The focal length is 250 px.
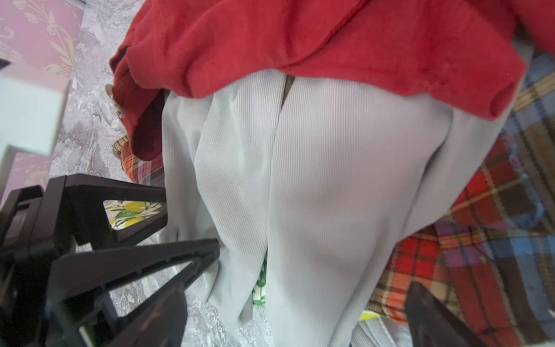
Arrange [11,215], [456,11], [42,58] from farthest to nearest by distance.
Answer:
[42,58]
[11,215]
[456,11]

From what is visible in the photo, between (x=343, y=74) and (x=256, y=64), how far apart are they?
0.137 ft

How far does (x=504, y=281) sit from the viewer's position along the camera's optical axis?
104mm

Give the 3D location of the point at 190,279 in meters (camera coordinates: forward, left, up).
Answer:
(0.160, 0.052, -0.060)

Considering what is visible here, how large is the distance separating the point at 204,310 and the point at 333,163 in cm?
21.5

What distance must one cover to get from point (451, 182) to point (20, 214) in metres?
0.217

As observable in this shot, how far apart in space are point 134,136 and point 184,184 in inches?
3.43

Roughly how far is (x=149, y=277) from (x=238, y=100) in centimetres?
26.5

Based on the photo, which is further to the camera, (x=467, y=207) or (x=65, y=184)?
(x=65, y=184)

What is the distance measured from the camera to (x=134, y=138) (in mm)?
240

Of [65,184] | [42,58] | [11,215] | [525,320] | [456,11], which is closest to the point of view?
[456,11]

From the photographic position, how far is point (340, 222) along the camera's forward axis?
111 millimetres

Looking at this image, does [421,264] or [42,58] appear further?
[42,58]

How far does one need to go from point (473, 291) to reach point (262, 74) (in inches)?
5.36

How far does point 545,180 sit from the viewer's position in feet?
0.281

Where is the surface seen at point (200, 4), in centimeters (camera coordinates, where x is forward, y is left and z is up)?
(14.0, 4.4, 9.1)

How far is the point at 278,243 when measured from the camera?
0.463 feet

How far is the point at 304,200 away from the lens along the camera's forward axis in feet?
0.402

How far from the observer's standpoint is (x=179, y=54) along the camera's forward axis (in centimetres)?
13.7

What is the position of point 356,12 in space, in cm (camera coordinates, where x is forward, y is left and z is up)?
(9.8, -3.3, 6.3)

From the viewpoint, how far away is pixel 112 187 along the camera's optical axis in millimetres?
182

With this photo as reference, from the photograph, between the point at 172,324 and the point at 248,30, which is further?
the point at 248,30

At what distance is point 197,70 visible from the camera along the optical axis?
0.138 m
